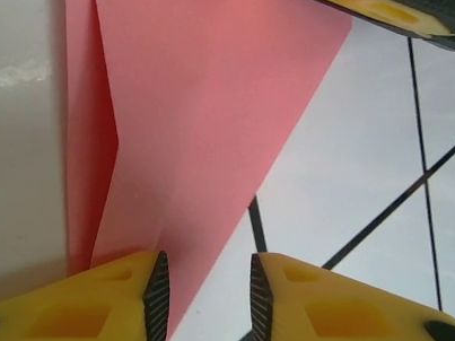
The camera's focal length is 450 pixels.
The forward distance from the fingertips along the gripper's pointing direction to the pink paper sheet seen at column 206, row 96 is 0.030 m.
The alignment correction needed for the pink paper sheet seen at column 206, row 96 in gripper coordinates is 0.001 m to the left and 0.027 m up.
